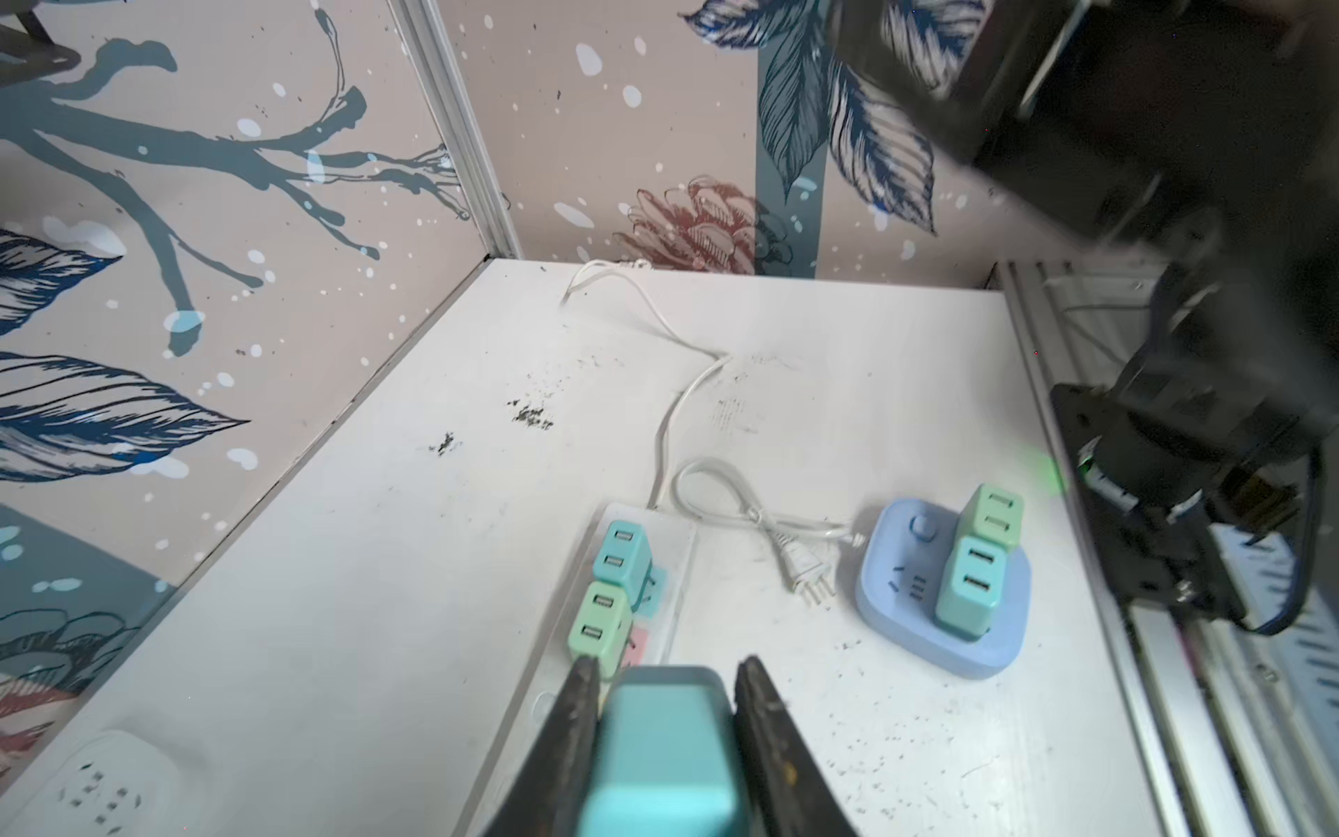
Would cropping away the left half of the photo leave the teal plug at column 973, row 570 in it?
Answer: Yes.
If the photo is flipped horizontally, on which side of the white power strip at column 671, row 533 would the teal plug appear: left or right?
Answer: Left.
